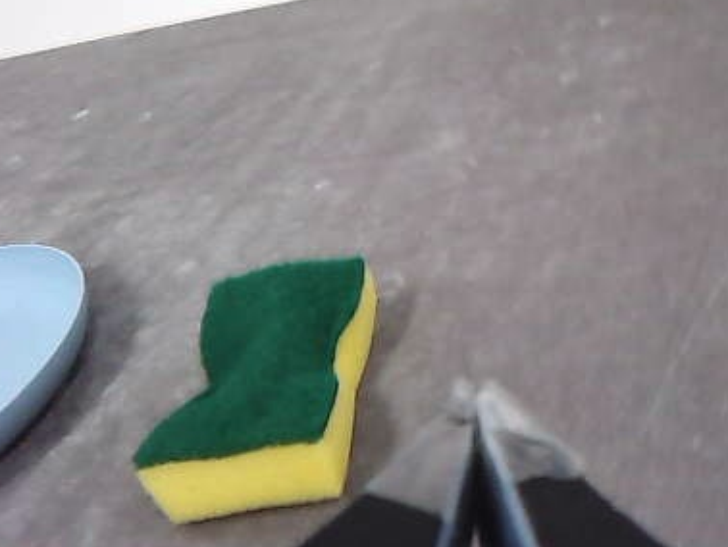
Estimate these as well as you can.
Operator: What lateral offset separates the sponge from the gripper's fingertips? A rough figure will do.
Robot: left by 7 cm
Operator: Would you say the end effector should go up or down, in its camera view, to point directly at the sponge?
Robot: down
Operator: Ignoring left-right and up-down, how far ahead of the fingers along the gripper's pointing direction is the sponge? A rough figure will do.
Robot: 12 cm
